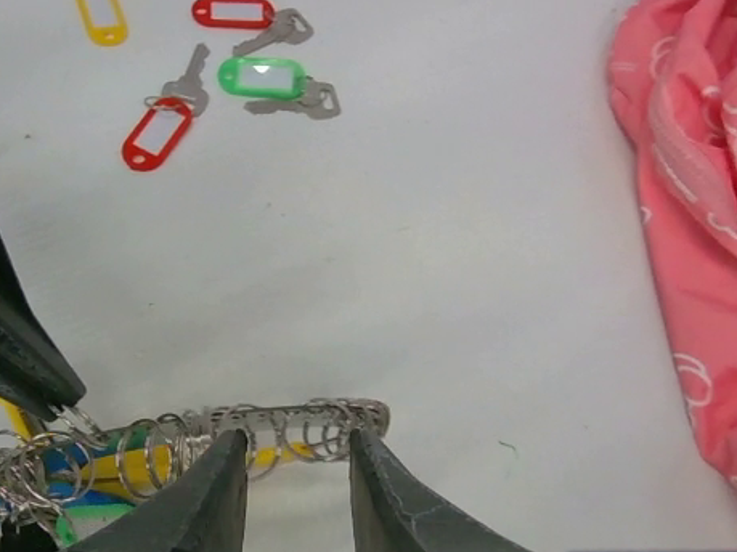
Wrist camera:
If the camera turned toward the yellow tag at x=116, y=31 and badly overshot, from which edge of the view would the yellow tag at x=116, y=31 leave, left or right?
right
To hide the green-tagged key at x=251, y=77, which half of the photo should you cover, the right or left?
left
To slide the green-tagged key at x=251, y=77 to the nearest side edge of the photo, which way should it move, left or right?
left
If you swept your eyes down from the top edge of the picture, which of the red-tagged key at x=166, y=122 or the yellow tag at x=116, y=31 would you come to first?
the yellow tag
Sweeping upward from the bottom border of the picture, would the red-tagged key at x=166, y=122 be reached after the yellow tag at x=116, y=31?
no
